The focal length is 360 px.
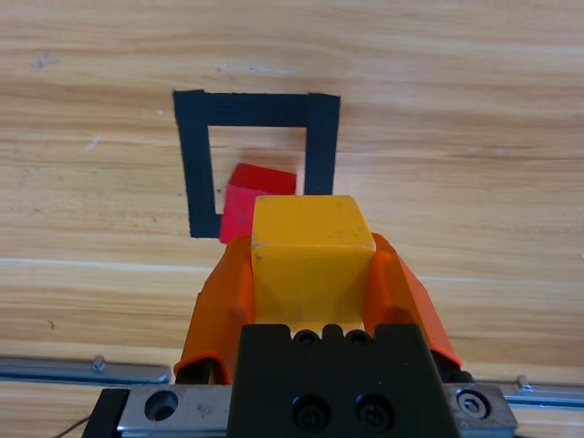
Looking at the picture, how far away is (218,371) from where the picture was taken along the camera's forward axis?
0.289 feet

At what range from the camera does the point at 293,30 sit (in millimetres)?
199

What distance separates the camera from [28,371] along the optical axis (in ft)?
1.070

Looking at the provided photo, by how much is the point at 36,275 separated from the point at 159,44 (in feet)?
0.704

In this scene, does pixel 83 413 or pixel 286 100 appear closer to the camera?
pixel 286 100

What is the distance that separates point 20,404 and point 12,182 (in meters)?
0.264

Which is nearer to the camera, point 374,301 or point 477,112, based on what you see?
point 374,301

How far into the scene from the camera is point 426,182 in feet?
0.781

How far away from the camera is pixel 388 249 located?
12.7cm

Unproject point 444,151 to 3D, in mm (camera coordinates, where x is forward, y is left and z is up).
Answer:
(228, -98, 48)

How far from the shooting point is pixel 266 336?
79 mm

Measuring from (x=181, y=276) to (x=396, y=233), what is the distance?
169 mm

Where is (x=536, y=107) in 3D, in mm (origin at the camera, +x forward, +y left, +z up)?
(213, -147, 72)

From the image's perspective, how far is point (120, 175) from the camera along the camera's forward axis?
0.805 feet

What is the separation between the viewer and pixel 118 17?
20.0cm

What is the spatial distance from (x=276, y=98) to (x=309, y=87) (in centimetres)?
2.1

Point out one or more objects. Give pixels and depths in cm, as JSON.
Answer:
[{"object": "red cube", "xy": [258, 184], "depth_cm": 21.4}, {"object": "yellow cube", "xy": [312, 251], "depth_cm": 12.1}]
